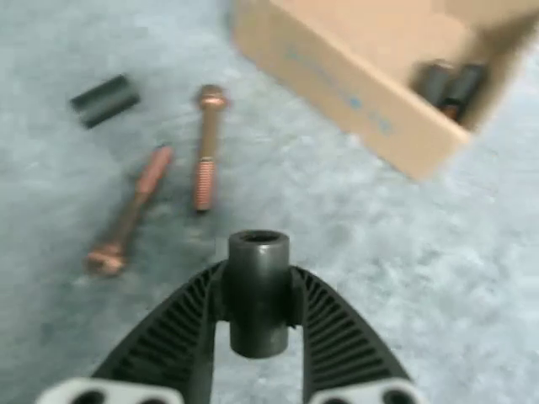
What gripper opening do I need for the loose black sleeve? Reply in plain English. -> The width of the loose black sleeve is 19 mm.
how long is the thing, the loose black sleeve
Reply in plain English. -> The longest measurement of the loose black sleeve is around 34 mm.
